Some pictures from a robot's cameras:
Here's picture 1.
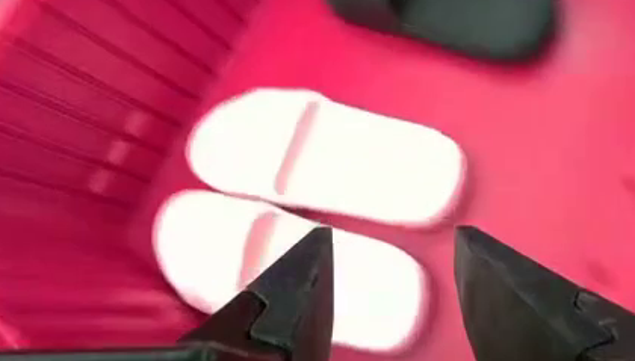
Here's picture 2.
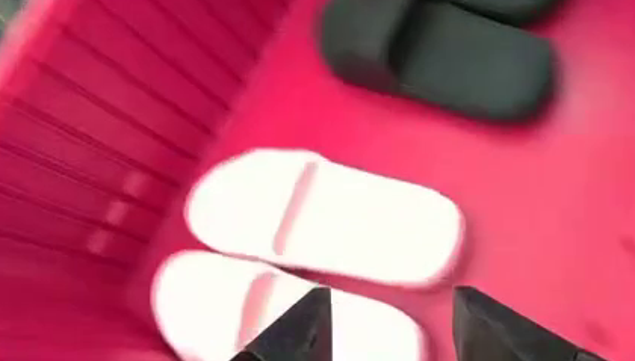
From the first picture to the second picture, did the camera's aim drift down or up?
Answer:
up
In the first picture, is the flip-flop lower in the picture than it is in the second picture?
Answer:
no
